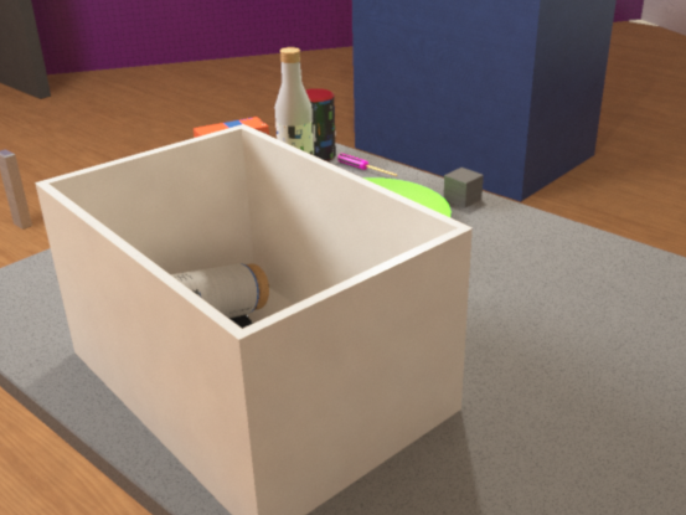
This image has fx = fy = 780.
The picture puts the cube located at [463, 188] at a depth of 124cm.
The cube located at [463, 188] lies at a distance from the bottle located at [293, 106] of about 30cm.
The distance between the camera and the spot at [383, 215] comes out to 81cm.
The estimated depth of the bottle located at [293, 106] from the camera is 126cm.
